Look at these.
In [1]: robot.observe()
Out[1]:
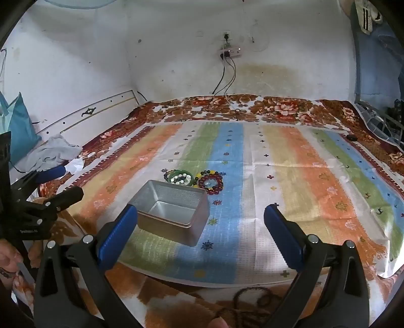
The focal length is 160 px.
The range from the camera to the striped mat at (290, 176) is 15.8 inches.
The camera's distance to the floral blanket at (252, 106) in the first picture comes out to 40.0 inches.
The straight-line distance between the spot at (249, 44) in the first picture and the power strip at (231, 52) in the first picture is 7.0 inches.
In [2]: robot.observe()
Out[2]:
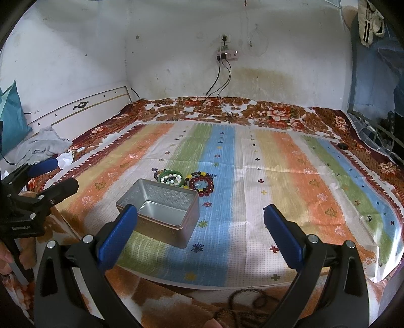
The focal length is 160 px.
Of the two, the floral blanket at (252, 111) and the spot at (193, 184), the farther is the floral blanket at (252, 111).
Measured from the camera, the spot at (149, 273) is 8.2 inches away.
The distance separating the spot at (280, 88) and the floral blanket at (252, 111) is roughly 14.2 inches.
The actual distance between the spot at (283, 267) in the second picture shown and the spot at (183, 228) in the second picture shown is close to 7.6 inches.
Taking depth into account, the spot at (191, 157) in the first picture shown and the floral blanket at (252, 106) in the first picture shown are 28.6 inches apart.
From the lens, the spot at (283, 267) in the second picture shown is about 7.8 inches away.
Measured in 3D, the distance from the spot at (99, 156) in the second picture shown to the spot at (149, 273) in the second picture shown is 21.6 inches.
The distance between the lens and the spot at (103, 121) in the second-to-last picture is 39.8 inches.
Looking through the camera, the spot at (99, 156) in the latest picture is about 22.3 inches away.
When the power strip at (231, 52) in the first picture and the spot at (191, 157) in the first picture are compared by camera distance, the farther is the power strip at (231, 52) in the first picture.
